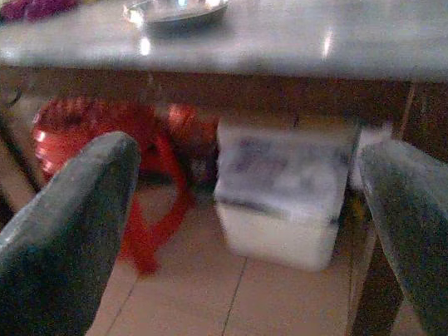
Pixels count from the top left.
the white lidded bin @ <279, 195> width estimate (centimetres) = 31
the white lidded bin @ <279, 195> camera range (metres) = 0.81
